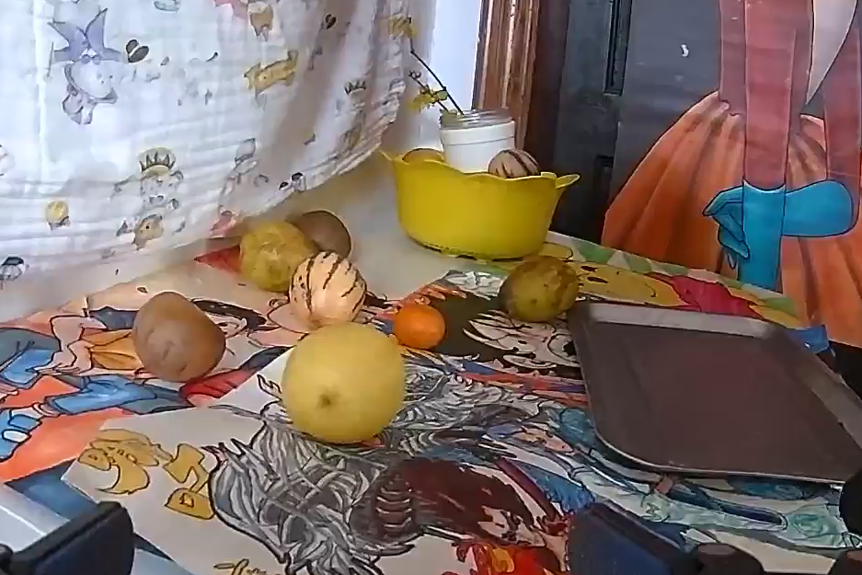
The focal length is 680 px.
Direction check: does moving the girl at pixel (761, 192) to the brown kiwi at pixel (178, 346) mean going left or right in the image? Answer: left
For the yellow bowl at pixel (485, 217) to reach the big yellow lemon at pixel (347, 371), which depth direction relative to the camera is needed: farther or closer? Answer: closer
If the girl at pixel (761, 192) stays put, which way does the big yellow lemon at pixel (347, 371) go to reach it, right or left? Answer: right
So in this shot, is the yellow bowl at pixel (485, 217) right or left of the brown kiwi at pixel (178, 346)? Answer: right
Which way, left or right, should the white jar at pixel (475, 138) be dragged across the image to reach the brown kiwi at pixel (178, 346)? Answer: left
Along the camera's depth axis, is the white jar at pixel (475, 138) closer or farther than the big yellow lemon at pixel (347, 371)? Answer: farther
vertically in the picture, does the girl at pixel (761, 192) go down or up to reach the brown kiwi at pixel (178, 346)? Answer: down
To reach the yellow bowl at pixel (485, 217), which vertical direction in the picture must the brown kiwi at pixel (178, 346) travel? Answer: up
